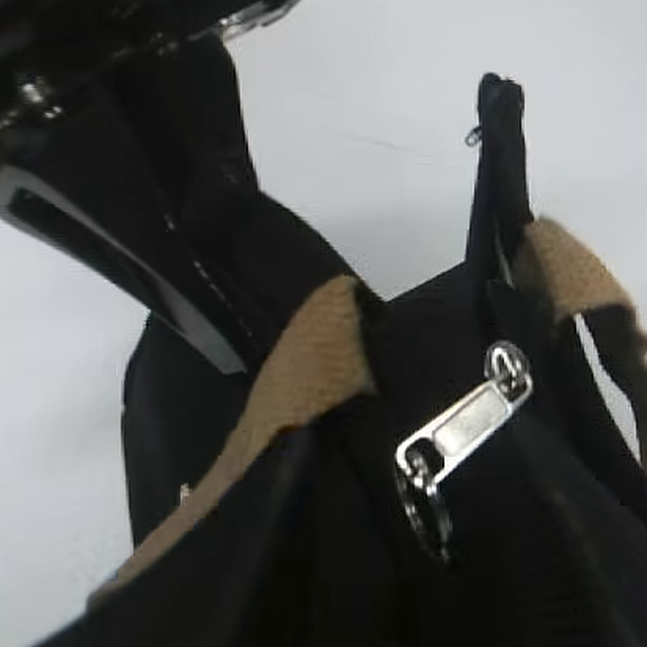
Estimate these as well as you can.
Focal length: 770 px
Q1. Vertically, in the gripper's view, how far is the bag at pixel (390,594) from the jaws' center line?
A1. 1.9 centimeters down

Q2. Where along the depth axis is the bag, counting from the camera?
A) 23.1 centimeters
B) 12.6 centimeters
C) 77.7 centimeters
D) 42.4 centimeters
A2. B

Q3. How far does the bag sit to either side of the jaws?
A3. 0.4 centimeters left

